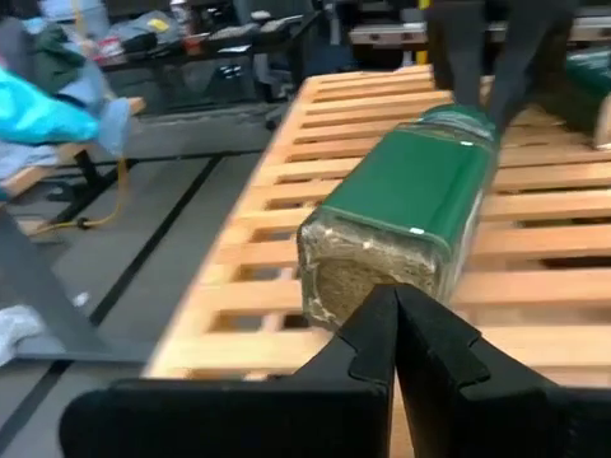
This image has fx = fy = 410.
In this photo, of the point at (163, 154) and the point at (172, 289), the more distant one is the point at (163, 154).
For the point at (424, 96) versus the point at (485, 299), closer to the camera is the point at (485, 299).
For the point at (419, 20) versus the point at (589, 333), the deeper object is the point at (419, 20).
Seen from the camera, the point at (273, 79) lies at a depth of 2905 millimeters.
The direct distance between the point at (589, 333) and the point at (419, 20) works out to 189 millimeters.
